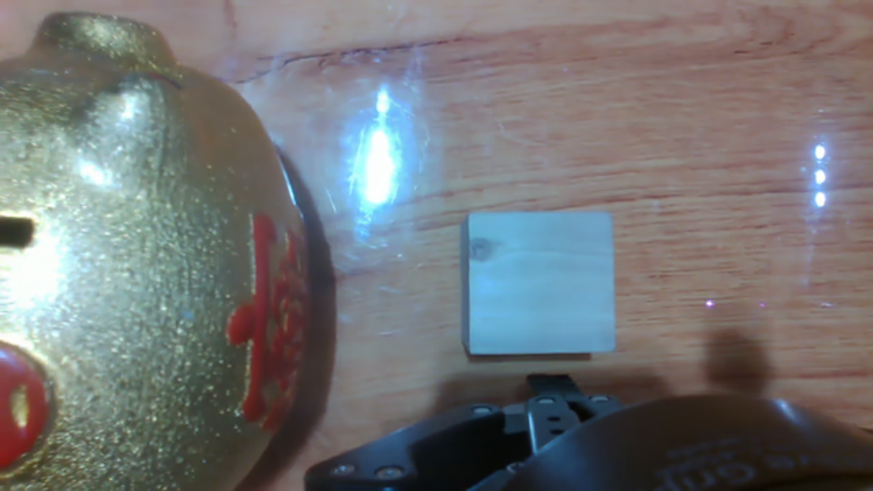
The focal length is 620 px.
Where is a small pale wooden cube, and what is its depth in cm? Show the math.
Pixel: (538, 263)
Opposite edges: (463, 284), (613, 281)
Size in pixels = √((613 - 463)² + (284 - 281)²) = 150 px
Physical size ≈ 5.1 cm
Depth = focal length · physical size / size in pixels = 620 · 5.1 / 150 = 21.1 cm
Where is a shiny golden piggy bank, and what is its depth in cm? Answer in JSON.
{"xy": [153, 254], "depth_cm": 14.5}
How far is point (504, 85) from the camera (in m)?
0.262
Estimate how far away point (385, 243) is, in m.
0.257
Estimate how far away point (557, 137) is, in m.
0.262
